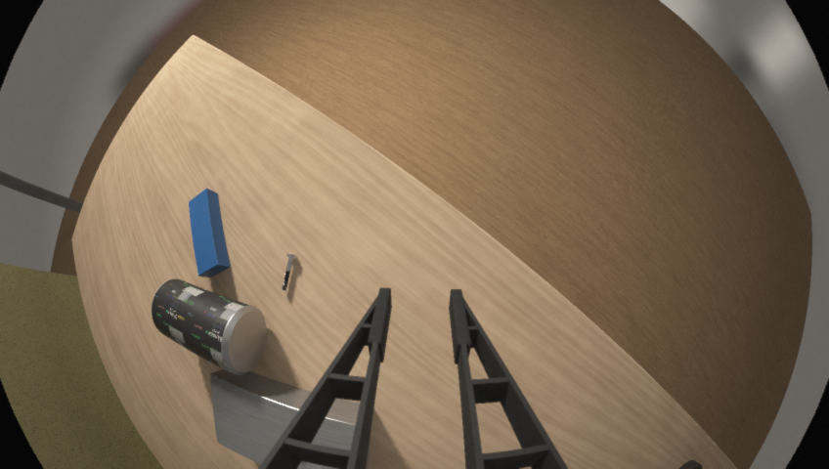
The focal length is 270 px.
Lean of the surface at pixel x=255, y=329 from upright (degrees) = 0
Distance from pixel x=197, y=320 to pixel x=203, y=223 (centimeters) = 11
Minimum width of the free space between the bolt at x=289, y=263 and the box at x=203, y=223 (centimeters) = 7
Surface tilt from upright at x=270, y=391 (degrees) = 0
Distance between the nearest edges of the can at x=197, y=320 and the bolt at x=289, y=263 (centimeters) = 3
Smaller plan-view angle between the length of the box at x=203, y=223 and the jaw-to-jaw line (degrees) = 65
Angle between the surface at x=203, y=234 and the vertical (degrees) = 90
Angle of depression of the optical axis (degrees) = 79
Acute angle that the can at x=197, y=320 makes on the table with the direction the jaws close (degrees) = 7
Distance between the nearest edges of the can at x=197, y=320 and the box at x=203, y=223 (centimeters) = 1
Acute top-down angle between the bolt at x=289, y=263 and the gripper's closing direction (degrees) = 79
